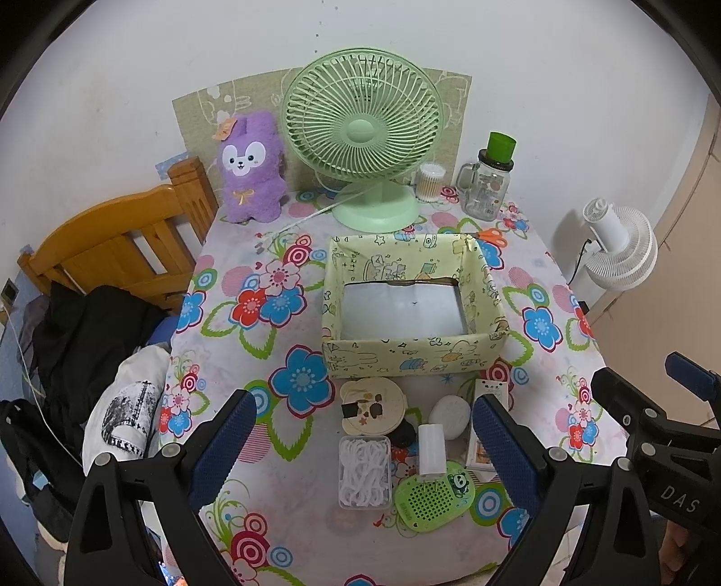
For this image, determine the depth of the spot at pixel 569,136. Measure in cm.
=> 46 centimetres
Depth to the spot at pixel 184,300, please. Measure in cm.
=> 41 centimetres
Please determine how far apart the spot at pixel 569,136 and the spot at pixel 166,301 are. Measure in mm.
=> 1321 millimetres
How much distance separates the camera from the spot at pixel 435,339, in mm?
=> 264 millimetres
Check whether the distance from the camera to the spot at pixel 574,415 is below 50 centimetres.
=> yes
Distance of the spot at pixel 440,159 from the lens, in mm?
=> 552 millimetres
